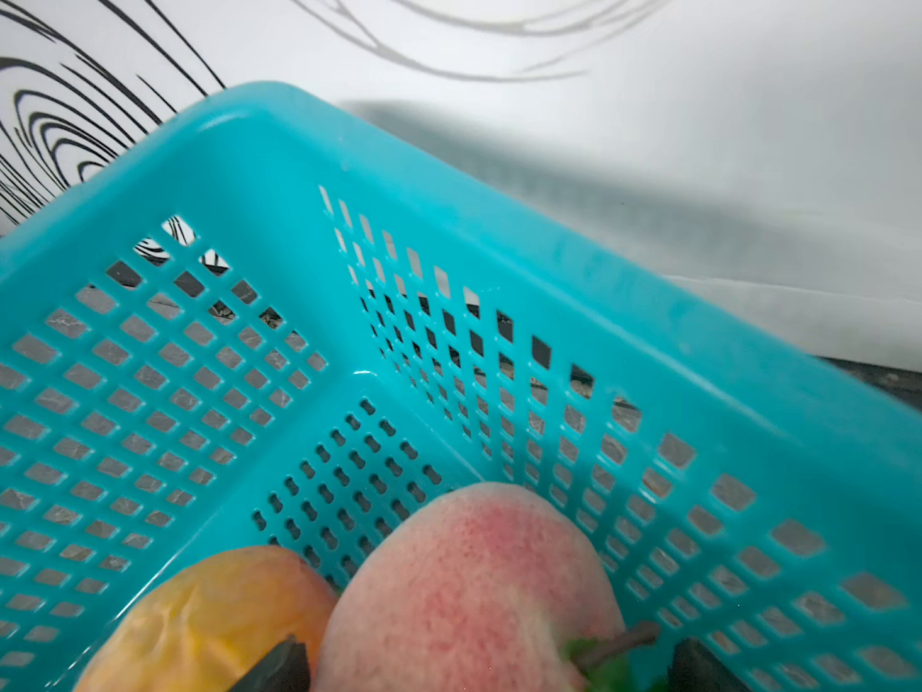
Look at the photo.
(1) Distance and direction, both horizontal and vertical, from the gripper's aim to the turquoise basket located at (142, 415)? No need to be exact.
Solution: left: 0.13 meters and up: 0.01 meters
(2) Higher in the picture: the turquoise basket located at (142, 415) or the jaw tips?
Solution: the turquoise basket located at (142, 415)
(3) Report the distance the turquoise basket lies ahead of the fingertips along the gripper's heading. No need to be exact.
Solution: 0.07 meters
